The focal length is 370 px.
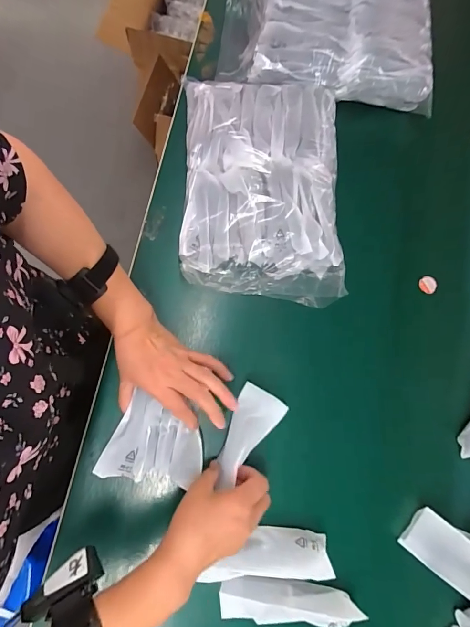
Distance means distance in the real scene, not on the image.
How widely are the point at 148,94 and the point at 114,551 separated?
109.7 centimetres

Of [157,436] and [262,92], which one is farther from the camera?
[262,92]

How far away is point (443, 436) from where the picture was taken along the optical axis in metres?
0.515

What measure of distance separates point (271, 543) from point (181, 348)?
0.790ft

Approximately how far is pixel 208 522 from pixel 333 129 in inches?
19.88

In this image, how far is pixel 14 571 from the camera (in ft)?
1.953

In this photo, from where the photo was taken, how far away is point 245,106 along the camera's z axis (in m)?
0.496

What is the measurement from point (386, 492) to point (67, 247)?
19.10 inches

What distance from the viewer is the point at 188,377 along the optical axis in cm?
43.2

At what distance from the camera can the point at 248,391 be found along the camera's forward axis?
18.59 inches

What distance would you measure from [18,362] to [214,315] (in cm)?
30.7

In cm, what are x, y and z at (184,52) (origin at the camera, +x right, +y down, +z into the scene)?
(-14.4, -72.9, 97.2)

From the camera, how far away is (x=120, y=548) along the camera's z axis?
1.617 ft

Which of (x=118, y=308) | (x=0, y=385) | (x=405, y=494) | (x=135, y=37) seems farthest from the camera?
(x=135, y=37)

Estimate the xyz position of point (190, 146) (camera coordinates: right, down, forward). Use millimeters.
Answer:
(-65, -238, 506)

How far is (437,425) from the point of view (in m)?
0.520

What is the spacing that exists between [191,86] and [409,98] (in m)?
0.320

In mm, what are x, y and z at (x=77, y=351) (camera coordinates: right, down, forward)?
(-177, 40, 407)

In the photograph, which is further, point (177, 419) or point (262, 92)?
point (262, 92)

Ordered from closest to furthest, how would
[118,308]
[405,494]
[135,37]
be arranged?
[118,308] → [405,494] → [135,37]

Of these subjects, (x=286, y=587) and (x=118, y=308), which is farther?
(x=286, y=587)

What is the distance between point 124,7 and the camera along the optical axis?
1099 mm

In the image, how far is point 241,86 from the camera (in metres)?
0.506
